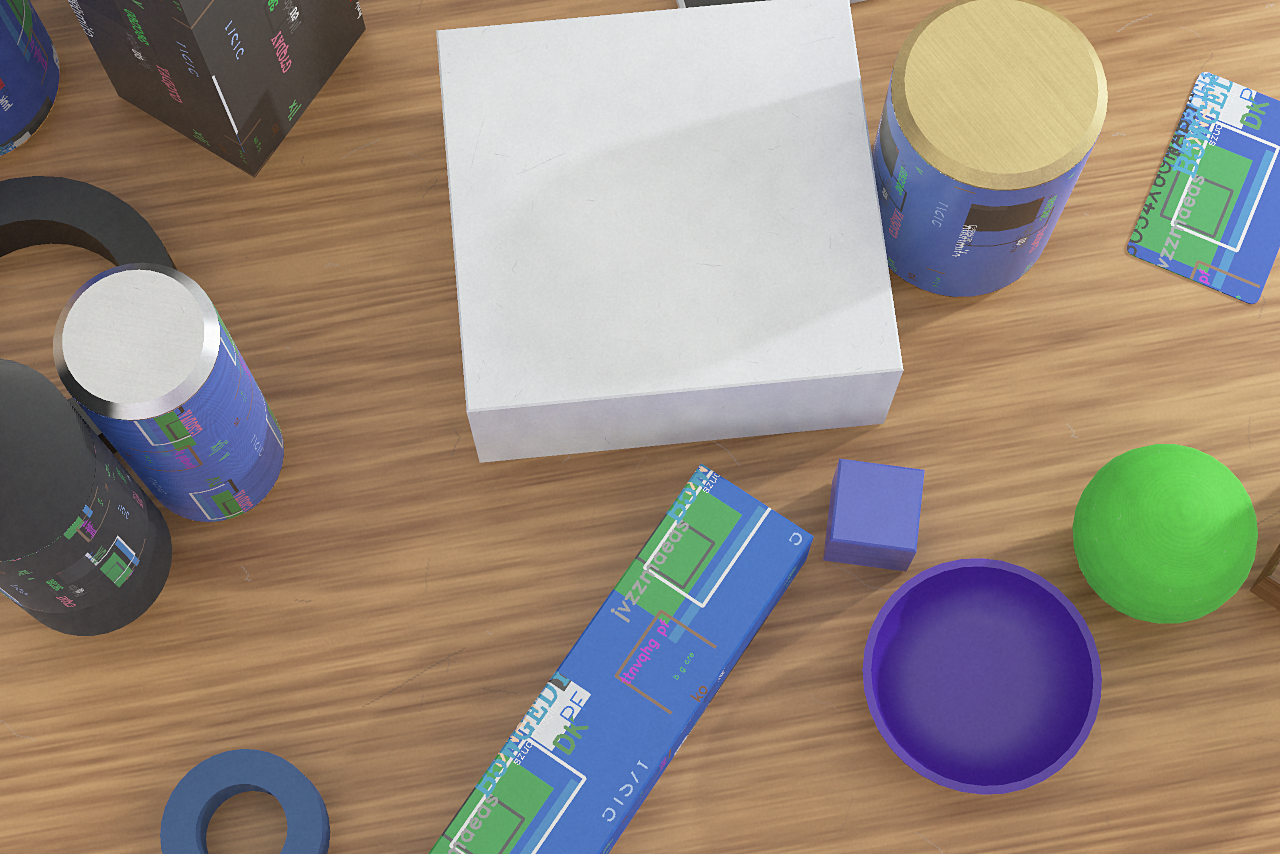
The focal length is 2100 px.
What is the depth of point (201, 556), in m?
0.780
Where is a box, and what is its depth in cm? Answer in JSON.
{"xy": [665, 228], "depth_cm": 75.0}
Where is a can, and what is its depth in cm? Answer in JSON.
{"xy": [169, 390], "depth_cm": 65.8}
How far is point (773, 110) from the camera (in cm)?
76.4
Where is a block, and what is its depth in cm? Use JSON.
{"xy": [874, 515], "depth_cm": 75.3}
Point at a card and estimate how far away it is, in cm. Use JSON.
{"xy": [1217, 192], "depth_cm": 82.3}
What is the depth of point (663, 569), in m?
0.741
